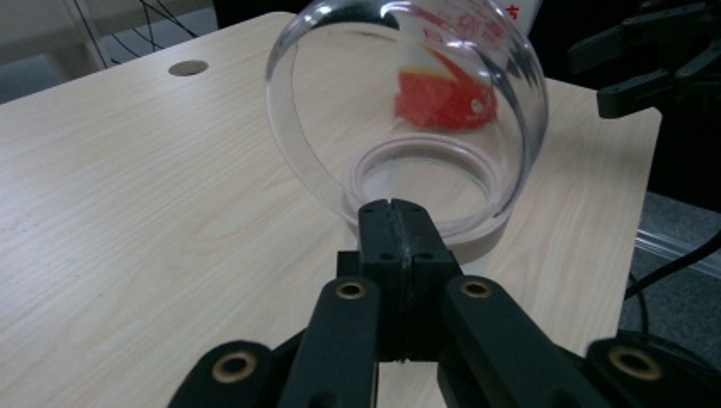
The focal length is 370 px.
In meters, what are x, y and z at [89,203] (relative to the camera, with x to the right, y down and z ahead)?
(-0.214, -0.001, 0.289)

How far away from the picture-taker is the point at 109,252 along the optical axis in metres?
0.255

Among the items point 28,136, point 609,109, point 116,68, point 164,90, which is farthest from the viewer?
point 116,68

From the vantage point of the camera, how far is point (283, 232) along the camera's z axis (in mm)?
271

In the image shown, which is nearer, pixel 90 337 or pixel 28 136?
pixel 90 337

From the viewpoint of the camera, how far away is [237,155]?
1.110 feet

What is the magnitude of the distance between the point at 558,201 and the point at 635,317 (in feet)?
2.644

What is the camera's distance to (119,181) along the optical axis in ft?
1.017

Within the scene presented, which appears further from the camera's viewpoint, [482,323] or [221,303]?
[221,303]

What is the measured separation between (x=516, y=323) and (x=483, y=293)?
1.1 centimetres

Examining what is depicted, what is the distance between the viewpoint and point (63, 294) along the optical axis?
23.0 centimetres

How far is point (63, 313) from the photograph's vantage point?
0.220 metres

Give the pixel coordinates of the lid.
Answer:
(408, 111)

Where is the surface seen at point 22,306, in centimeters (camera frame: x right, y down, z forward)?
(-20.6, 6.3, 22.3)

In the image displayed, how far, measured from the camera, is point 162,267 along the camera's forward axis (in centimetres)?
24.6

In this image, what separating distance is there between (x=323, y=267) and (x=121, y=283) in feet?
0.428

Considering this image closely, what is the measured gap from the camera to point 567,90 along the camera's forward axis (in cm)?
44.1

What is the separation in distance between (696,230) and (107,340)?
138.3 centimetres
